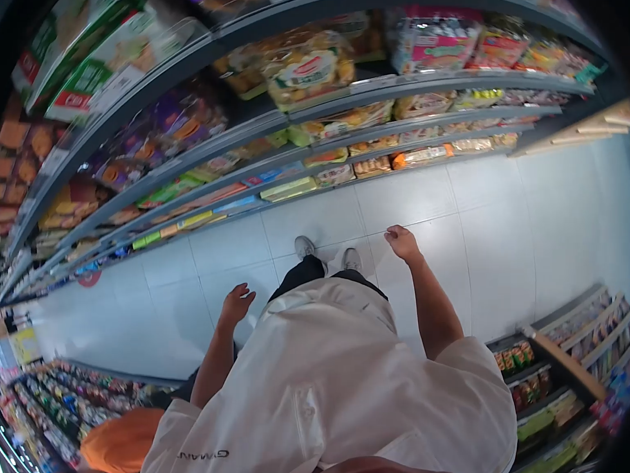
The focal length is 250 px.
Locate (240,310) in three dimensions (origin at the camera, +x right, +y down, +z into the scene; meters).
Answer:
(-0.191, 0.194, 0.618)

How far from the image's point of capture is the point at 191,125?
44.5 cm

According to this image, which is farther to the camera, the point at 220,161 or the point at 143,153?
the point at 220,161

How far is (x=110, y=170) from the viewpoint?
0.484 meters

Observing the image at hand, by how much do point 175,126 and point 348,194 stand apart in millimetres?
1090

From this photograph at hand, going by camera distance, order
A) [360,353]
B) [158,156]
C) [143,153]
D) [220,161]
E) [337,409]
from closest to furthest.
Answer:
[337,409], [360,353], [143,153], [158,156], [220,161]

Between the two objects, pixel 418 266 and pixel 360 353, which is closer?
pixel 360 353

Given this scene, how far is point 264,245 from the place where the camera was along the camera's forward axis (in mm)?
1554

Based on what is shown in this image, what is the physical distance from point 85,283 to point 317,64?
3.242 metres

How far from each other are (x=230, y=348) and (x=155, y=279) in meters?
1.659

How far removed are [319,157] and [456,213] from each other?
36.85 inches

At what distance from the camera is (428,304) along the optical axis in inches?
19.41

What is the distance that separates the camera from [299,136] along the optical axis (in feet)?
2.320

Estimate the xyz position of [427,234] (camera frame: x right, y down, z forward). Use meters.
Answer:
(0.692, -0.020, 1.434)

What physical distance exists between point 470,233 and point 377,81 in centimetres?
124.0

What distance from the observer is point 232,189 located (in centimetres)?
105.0

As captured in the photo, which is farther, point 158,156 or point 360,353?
point 158,156

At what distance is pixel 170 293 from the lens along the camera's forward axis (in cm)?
171.8

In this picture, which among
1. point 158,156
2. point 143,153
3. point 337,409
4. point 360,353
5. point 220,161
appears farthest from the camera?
point 220,161

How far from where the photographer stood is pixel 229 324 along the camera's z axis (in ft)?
1.841

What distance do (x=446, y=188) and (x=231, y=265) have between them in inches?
57.19

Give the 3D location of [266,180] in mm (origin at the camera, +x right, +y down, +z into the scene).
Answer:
(-203, -246, 1061)

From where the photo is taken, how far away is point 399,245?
2.095 feet
